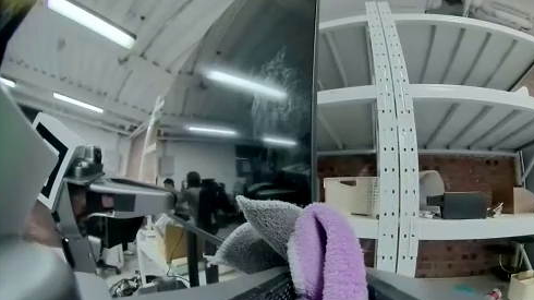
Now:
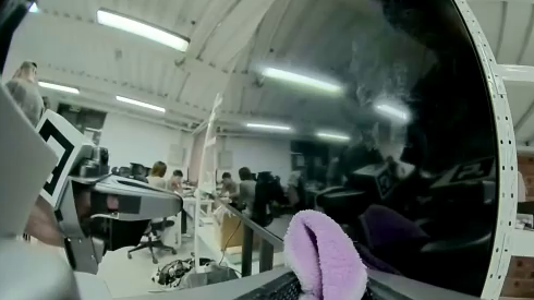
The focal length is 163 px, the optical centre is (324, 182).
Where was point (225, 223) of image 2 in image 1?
[167, 234]
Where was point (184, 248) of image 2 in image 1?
[128, 266]
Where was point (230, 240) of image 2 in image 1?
[174, 252]
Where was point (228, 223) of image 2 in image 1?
[170, 234]
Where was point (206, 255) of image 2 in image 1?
[151, 272]
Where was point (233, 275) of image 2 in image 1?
[182, 286]
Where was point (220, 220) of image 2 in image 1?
[163, 232]
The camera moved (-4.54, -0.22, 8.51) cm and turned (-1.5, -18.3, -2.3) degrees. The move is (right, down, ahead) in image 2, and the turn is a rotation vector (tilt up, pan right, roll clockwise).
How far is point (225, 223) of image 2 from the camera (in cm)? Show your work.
Match in image 1: (167, 234)
Lens distortion: too large to triangulate
Depth by eye ≈ 103.2 cm
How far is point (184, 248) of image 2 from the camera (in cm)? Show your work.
Match in image 1: (128, 266)
Lens distortion: too large to triangulate
Depth by eye ≈ 216.0 cm
